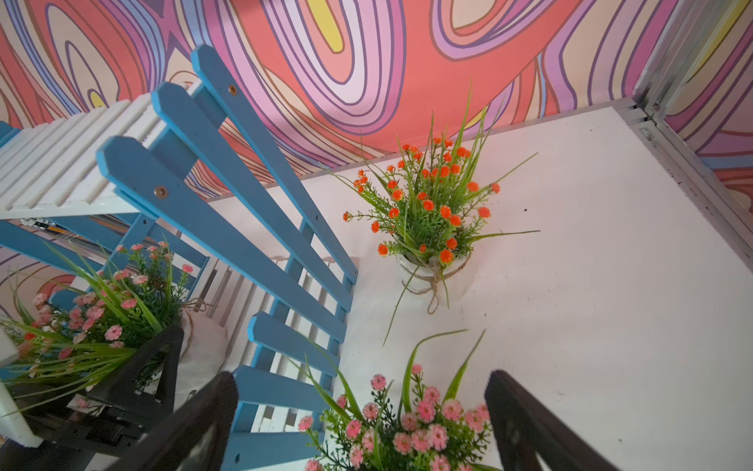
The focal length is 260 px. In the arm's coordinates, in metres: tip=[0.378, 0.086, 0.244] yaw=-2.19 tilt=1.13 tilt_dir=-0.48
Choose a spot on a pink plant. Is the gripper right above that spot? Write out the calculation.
Pink plant: at (113, 332)
Where the gripper would land: (405, 411)
Error right in the image ≈ -0.274 m
Error up in the image ≈ 0.064 m
Image right, in the arm's axes = (cos(yaw), sin(yaw)) = (cos(-2.19), sin(-2.19)) = (-0.580, -0.814)
Image up, in the arm's axes = (-sin(yaw), cos(yaw)) = (0.814, -0.580)
Move = error right × image right + error up × image up = -0.274 × (-0.580, -0.814) + 0.064 × (0.814, -0.580) = (0.211, 0.186) m
New position = tip + move = (0.378, 0.086) + (0.211, 0.186) = (0.589, 0.272) m
Distance to move = √(0.211² + 0.186²) = 0.281 m
Lined up (within 0.02 m)? 0.281 ≥ 0.02, so no
